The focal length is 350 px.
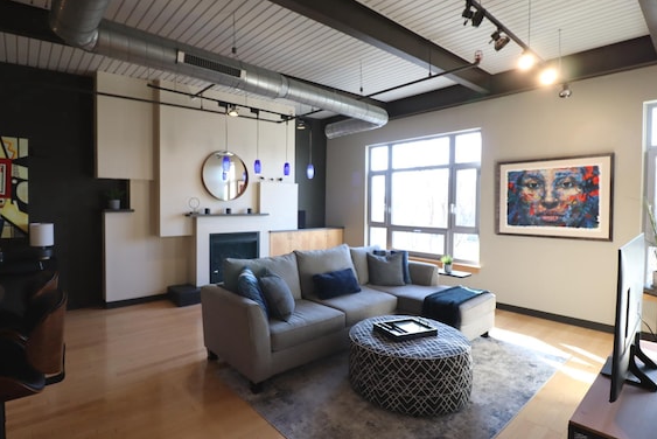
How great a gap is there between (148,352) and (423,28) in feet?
14.4

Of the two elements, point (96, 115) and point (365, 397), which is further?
point (96, 115)

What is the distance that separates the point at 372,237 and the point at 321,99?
3314 mm

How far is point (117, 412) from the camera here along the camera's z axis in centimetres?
248

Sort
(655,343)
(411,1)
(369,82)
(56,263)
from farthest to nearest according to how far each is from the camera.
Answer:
(369,82) > (56,263) > (411,1) > (655,343)

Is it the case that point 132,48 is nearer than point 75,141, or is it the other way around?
point 132,48

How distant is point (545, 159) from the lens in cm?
483

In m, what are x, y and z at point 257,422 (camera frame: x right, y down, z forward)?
(-0.50, 1.42, 2.45)

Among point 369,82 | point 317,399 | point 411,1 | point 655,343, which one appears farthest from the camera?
point 369,82

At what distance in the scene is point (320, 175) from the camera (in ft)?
26.0

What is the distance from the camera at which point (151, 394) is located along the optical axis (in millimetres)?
2742

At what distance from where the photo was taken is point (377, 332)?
297 centimetres

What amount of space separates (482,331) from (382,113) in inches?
141

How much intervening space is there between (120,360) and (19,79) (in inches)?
152

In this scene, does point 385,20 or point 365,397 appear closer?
point 365,397

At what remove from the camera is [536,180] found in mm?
4908

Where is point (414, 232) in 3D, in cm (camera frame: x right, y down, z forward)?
(157, 25, 654)

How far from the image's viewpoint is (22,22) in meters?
3.04

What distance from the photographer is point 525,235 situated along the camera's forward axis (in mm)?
5042

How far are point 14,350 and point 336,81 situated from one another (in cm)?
491

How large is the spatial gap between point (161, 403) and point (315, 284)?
6.07 feet

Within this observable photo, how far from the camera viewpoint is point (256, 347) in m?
2.75

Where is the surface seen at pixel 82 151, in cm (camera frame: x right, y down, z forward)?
(-348, -96, 482)
